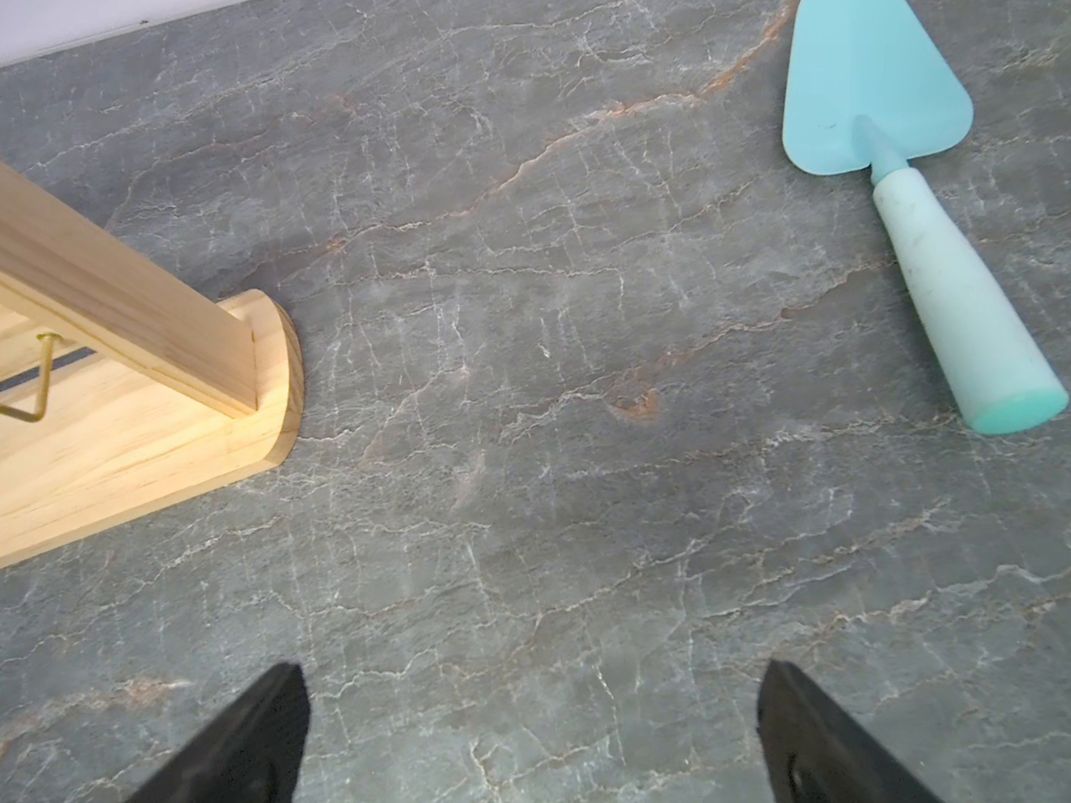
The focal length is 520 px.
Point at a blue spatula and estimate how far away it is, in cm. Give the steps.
Location: (909, 186)
Opposite edges: (798, 5), (1065, 406)
Span in the image = √((1065 − 798)² + (406 − 5)²) = 482 px
True span ≈ 19.2 cm
Distance = focal length × true span / span in the image = 520 × 19.2 / 482 = 20.7 cm
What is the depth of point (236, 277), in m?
0.292
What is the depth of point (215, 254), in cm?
30.1
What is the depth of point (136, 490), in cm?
24.4
